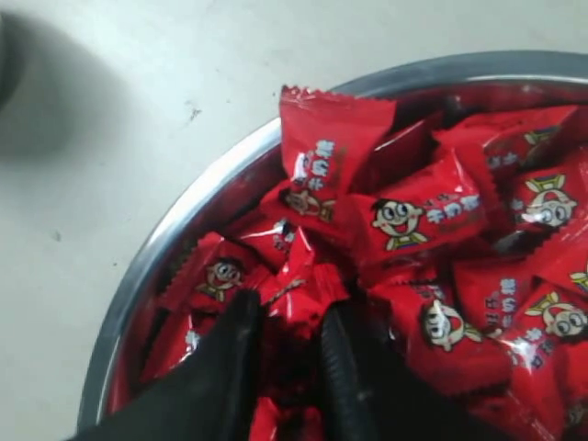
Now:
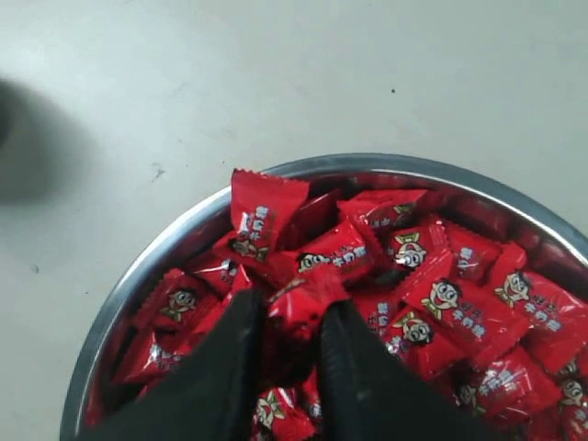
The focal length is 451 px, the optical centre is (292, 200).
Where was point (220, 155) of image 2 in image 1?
[270, 85]
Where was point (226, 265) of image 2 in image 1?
[280, 228]
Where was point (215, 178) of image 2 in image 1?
[264, 116]
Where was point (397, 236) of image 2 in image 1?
[529, 181]
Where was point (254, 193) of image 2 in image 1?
[314, 121]
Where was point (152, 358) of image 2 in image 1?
[189, 348]
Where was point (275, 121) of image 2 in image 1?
[340, 34]
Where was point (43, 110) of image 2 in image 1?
[58, 45]
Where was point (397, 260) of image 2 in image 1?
[529, 216]
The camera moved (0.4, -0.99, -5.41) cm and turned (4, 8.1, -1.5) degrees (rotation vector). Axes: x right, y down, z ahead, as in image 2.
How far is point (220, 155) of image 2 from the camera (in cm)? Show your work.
In image 1: (270, 85)
Lens distortion: small
Without the rotation = (270, 85) rotated by (-4, -8.1, 1.5) degrees = (209, 115)
Shift in y = 115 - 155 = -40 px
Pixels from centre = 115 - 200 = -85 px
Depth = (focal length * move down - pixels from centre * move ahead) / shift = (451 * (-0.99) - (-85) * (-5.41)) / (-40) = (-446.49 - 459.85) / (-40) = -906.34 / (-40) = 22.7 cm
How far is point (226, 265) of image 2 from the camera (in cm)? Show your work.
In image 1: (280, 228)
Lens distortion: small
Without the rotation = (280, 228) rotated by (-4, -8.1, 1.5) degrees = (214, 259)
Shift in x = 214 - 226 = -12 px
Pixels from centre = 214 - 292 = -78 px
Depth = (focal length * move right - pixels from centre * move ahead) / shift = (451 * 0.4 - (-78) * (-5.41)) / (-12) = (180.4 - 421.98) / (-12) = -241.58 / (-12) = 20.1 cm
